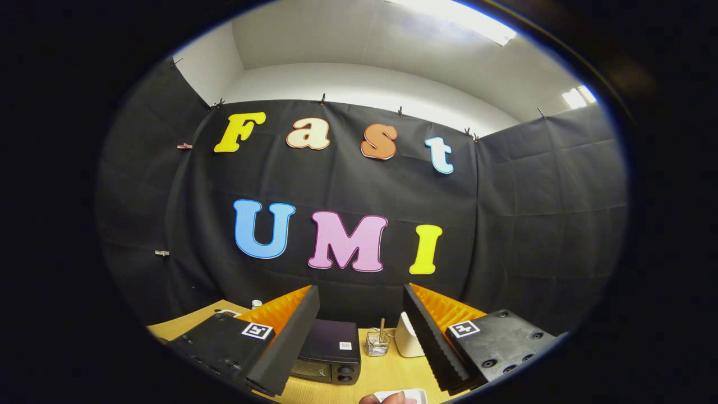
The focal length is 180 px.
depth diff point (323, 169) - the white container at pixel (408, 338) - 44.6cm
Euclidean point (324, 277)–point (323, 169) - 59.9cm
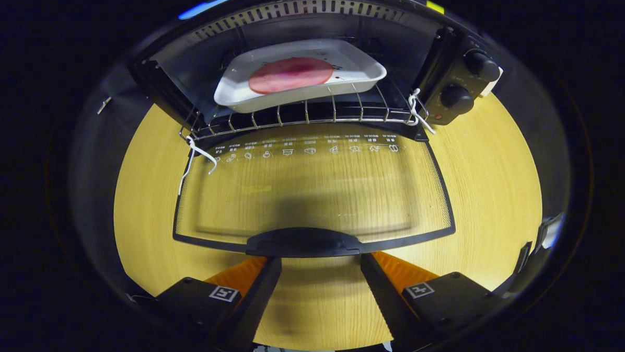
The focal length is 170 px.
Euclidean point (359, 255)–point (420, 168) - 13.2cm
